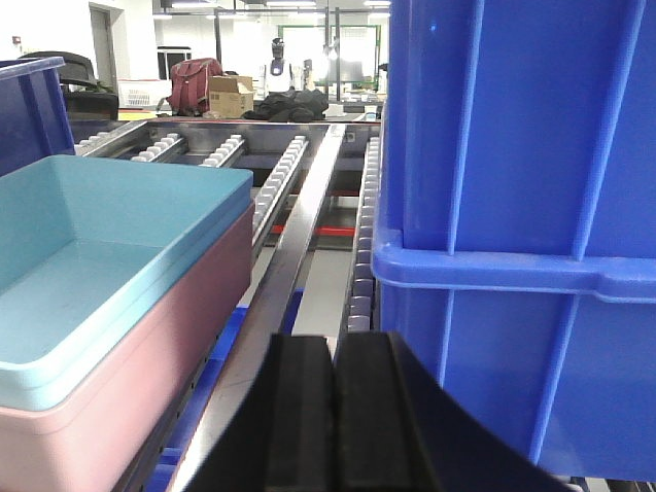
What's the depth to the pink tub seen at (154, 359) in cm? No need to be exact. 36cm
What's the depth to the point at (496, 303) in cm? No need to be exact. 28cm
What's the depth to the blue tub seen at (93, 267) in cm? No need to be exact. 53cm
